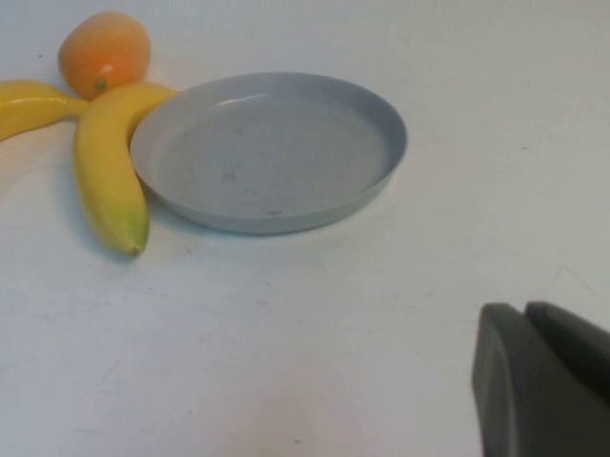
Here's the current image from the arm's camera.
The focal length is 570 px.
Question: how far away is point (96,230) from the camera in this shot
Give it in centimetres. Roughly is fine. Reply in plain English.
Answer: Roughly 30 cm from the viewpoint.

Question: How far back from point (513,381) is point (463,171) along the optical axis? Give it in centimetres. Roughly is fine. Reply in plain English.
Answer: By about 28 cm.

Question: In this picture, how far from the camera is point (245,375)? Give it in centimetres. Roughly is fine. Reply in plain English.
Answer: 25 cm, roughly.

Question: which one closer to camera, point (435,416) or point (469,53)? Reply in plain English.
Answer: The nearer one is point (435,416).

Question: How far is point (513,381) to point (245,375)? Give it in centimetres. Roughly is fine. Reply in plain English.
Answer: About 18 cm apart.

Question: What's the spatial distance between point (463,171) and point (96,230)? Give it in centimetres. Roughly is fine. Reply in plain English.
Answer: Somewhere around 22 cm.

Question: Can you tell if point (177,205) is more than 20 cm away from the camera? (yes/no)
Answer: yes

